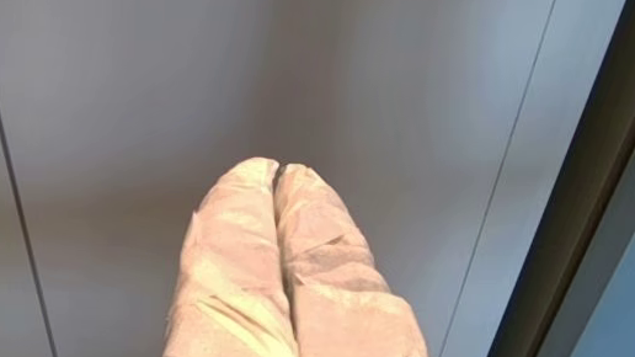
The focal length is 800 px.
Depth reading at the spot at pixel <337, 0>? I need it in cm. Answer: 64.0
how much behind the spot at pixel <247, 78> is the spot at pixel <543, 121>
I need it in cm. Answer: 13.8
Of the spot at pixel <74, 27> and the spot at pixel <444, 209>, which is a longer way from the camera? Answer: spot at pixel <444, 209>
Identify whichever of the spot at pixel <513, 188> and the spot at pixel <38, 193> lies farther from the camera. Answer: spot at pixel <513, 188>
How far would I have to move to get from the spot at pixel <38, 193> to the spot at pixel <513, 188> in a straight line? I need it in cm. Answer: 47.0
